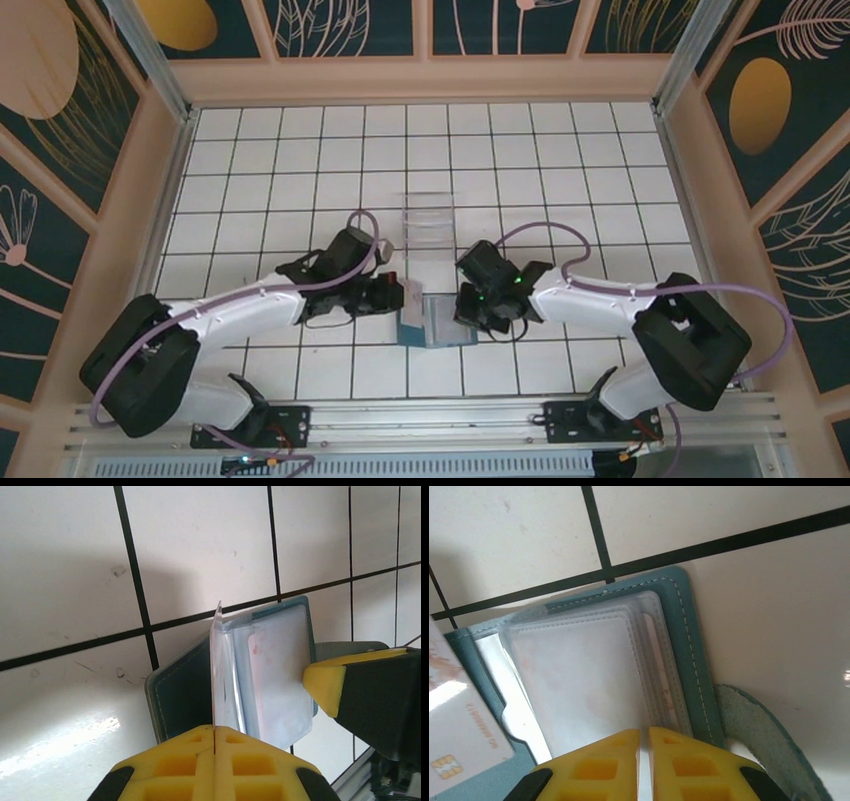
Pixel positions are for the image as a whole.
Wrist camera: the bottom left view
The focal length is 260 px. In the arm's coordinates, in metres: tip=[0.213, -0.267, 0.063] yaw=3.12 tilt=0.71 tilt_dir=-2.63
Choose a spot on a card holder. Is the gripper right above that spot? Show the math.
Card holder: pixel (179, 690)
Where the gripper would land: (174, 714)
Offset right in the picture ≈ 0.004 m
Offset up in the picture ≈ 0.010 m
Picture right, in the arm's axes = (cos(yaw), sin(yaw)) = (cos(3.12), sin(3.12)) = (-1.000, 0.022)
Picture up, in the arm's axes = (-sin(yaw), cos(yaw)) = (-0.022, -1.000)
Move = offset right · picture right + offset up · picture up = 0.004 · (-1.000, 0.022) + 0.010 · (-0.022, -1.000) = (-0.004, -0.010) m
Target = tip + move = (0.213, -0.267) + (-0.004, -0.010) = (0.209, -0.277) m
Distance to move = √((-0.004)² + (-0.010)²) = 0.011 m
Lined up (within 0.02 m)? 0.011 < 0.02, so yes
